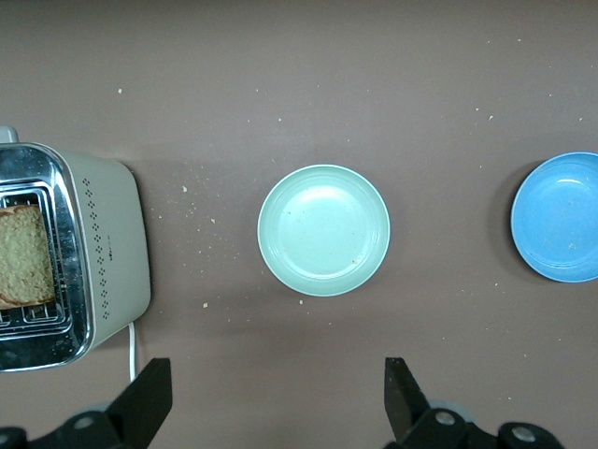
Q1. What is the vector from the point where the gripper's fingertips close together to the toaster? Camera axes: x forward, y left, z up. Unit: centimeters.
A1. (24.4, 23.5, 9.8)

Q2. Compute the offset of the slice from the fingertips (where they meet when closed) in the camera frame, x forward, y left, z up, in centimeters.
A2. (21.2, 28.0, 2.3)

